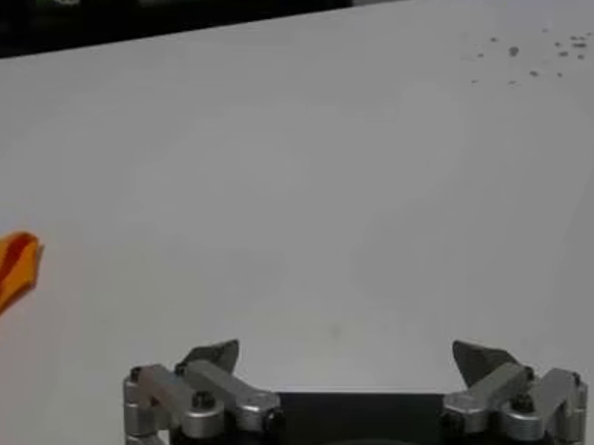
What's the spatial distance between the point at (171, 246) and the point at (521, 12) in centimeters?
=> around 40.9 cm
Find the distance between the point at (385, 370) and the camera. In centimeters, please.
=> around 24.7 cm
Work out how far the point at (378, 114) is from the camera's viewpoint. In centimeters, please.
=> around 40.8 cm
Tell me the distance from the viewpoint to the point at (171, 246). In centimeters, please.
=> around 35.2 cm
What is the true 3D distance from the point at (438, 30) to the point at (118, 394) in centimeters?
=> around 43.6 cm
How far do you reckon the point at (378, 114) is from the point at (385, 370) in centimeters?
=> around 23.5 cm
From the camera, how far is the point at (521, 12) in centimeters?
=> around 47.6 cm
The point at (143, 58) — depth in centimeters?
=> around 60.0 cm
